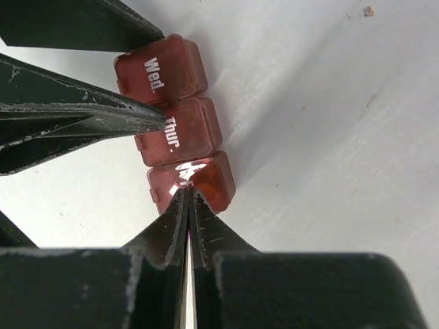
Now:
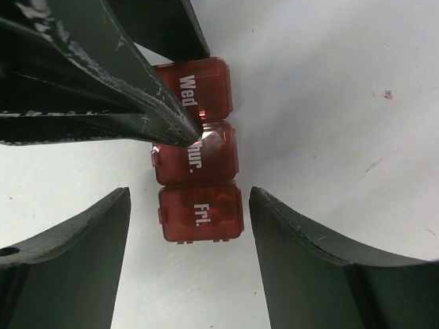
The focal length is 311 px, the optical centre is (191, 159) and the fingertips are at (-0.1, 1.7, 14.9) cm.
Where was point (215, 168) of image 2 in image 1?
[191, 144]
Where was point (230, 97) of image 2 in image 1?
[199, 69]
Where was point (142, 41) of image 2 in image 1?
[92, 47]
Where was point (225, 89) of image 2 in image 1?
[188, 64]
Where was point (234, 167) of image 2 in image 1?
[213, 139]
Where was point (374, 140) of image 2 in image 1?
[366, 69]
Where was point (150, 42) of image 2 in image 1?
[101, 44]
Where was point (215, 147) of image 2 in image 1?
[188, 124]
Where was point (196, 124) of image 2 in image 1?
[156, 107]
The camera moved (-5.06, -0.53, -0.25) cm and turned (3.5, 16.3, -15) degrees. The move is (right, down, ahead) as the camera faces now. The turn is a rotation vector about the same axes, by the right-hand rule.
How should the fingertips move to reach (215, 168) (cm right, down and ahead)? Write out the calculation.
In image 1: (191, 144)
Lens distortion: small
Without the rotation = (191, 144) rotated by (-3.5, -16.3, 15) degrees = (103, 151)
Disparity in x = 103 − 215 = -112 px
Pixels from centre = 103 − 191 = -88 px
Depth = (focal length × move right − pixels from centre × move ahead) ÷ disparity = (311 × (-5.06) − (-88) × (-0.25)) ÷ (-112) = (-1573.66 − 22) ÷ (-112) = -1595.66 ÷ (-112) = 14.2 cm
Right of the camera = (x − centre x) × depth ÷ focal length = (215 − 191) × 14.2 ÷ 311 = 1.1 cm
Down from the camera = (y − centre y) × depth ÷ focal length = (168 − 159) × 14.2 ÷ 311 = 0.4 cm
From the fingertips = (right, down, depth) − fingertips = (1.1, 0.4, 14.2) − (-0.1, 1.7, 14.9) = (1.2, -1.3, -0.7) cm
If I closed now, would that point be between the fingertips? maybe
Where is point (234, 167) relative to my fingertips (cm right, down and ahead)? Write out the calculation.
In image 1: (213, 139)
Lens distortion: small
Without the rotation = (213, 139) rotated by (-3.5, -16.3, 15) degrees = (127, 152)
Disparity in x = 127 − 234 = -107 px
Pixels from centre = 127 − 191 = -64 px
Depth = (focal length × move right − pixels from centre × move ahead) ÷ disparity = (311 × (-5.06) − (-64) × (-0.25)) ÷ (-107) = (-1573.66 − 16) ÷ (-107) = -1589.66 ÷ (-107) = 14.9 cm
Right of the camera = (x − centre x) × depth ÷ focal length = (234 − 191) × 14.9 ÷ 311 = 2.1 cm
Down from the camera = (y − centre y) × depth ÷ focal length = (167 − 159) × 14.9 ÷ 311 = 0.4 cm
From the fingertips = (right, down, depth) − fingertips = (2.1, 0.4, 14.9) − (-0.1, 1.7, 14.9) = (2.2, -1.3, 0.0) cm
If I closed now, would that point be between the fingertips? maybe
